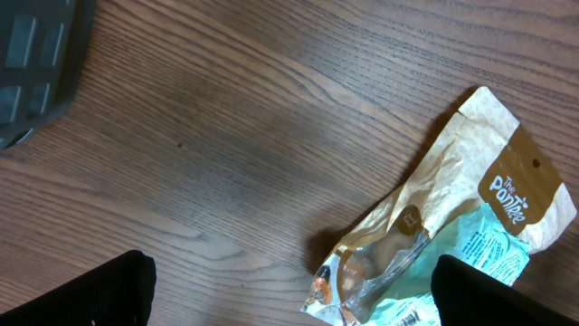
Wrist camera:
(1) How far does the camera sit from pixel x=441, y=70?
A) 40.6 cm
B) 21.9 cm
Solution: B
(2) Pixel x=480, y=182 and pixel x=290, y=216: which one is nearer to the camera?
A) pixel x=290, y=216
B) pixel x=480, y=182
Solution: B
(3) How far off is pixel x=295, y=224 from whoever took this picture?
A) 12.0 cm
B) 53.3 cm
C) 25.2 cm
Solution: C
